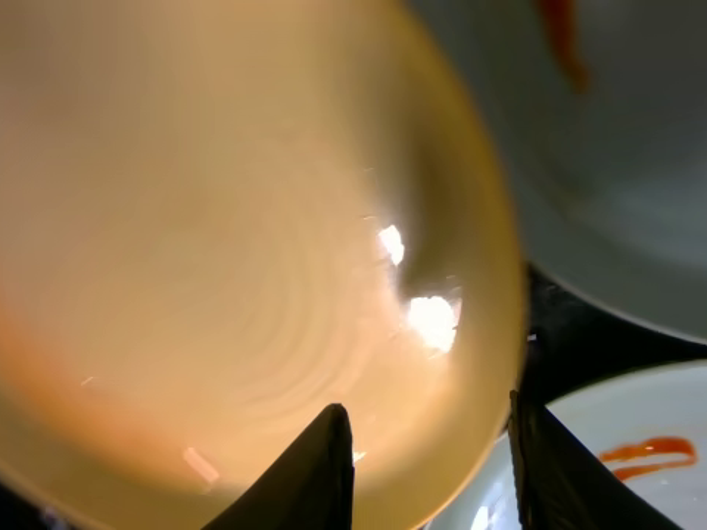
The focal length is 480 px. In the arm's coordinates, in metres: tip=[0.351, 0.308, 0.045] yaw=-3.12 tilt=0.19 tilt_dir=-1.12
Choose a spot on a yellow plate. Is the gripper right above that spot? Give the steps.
Yellow plate: pixel (237, 264)
Spot straight below the gripper: (429, 352)
Offset right in the image ≈ -0.056 m
Offset up in the image ≈ 0.022 m
Image right, in the arm's axes = (cos(yaw), sin(yaw)) = (cos(-3.12), sin(-3.12)) = (-1.000, -0.022)
Image up, in the arm's axes = (-sin(yaw), cos(yaw)) = (0.022, -1.000)
Move = offset right × image right + offset up × image up = -0.056 × (-1.000, -0.022) + 0.022 × (0.022, -1.000) = (0.056, -0.021) m
New position = tip + move = (0.351, 0.308) + (0.056, -0.021) = (0.407, 0.287) m
Distance to move = √(0.056² + (-0.021)²) = 0.060 m
Lined up (within 0.02 m)? 0.060 ≥ 0.02, so no
